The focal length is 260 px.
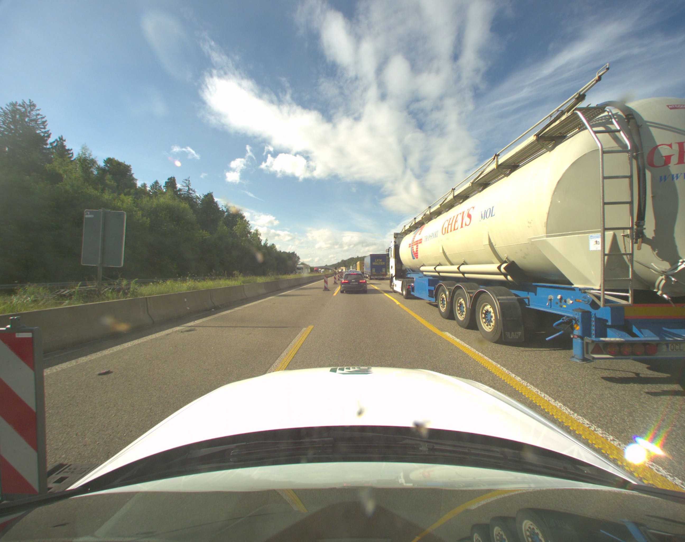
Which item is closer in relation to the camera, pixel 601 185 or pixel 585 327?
pixel 601 185

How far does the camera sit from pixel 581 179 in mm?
3289

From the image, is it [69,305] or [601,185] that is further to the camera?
[69,305]

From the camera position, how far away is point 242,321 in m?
7.92

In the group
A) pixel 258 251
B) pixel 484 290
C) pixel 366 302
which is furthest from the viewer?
pixel 258 251

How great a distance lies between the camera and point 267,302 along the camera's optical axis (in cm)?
1265

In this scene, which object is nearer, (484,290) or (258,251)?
(484,290)

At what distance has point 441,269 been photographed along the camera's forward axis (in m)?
8.28

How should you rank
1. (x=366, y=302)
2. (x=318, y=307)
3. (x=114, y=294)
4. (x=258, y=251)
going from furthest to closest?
(x=258, y=251) > (x=366, y=302) > (x=318, y=307) > (x=114, y=294)

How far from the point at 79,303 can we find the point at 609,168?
409 inches

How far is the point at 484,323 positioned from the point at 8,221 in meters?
32.6

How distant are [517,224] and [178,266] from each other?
166 ft

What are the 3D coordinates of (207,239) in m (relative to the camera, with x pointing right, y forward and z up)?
(-29.49, 54.09, 6.33)

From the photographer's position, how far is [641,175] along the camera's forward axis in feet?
9.83

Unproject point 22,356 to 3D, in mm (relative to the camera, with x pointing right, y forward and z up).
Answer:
(-5908, 4666, -1554)

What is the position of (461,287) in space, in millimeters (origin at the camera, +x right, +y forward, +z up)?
(3143, 7060, -490)

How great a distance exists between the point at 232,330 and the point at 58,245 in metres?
30.7

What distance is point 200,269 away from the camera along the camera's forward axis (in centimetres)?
4667

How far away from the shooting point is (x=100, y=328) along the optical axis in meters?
6.21

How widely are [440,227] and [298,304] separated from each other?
23.6ft

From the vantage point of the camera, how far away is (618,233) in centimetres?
277

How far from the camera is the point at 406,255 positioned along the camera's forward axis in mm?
13101

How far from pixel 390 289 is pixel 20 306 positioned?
18.1m
